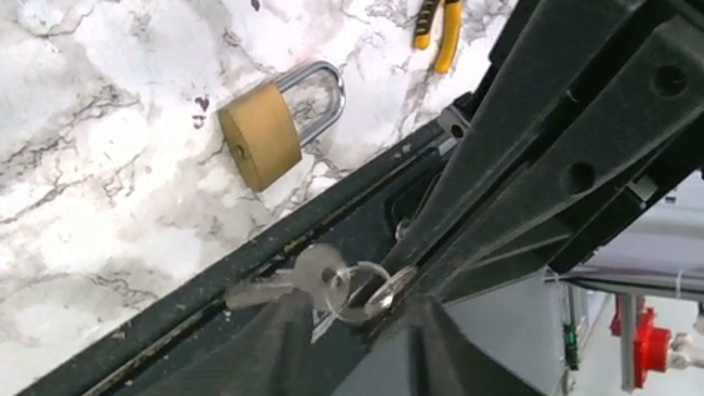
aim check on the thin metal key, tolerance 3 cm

Yes

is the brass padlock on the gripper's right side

No

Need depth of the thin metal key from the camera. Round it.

~17 cm

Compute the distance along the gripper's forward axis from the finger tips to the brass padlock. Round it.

~20 cm

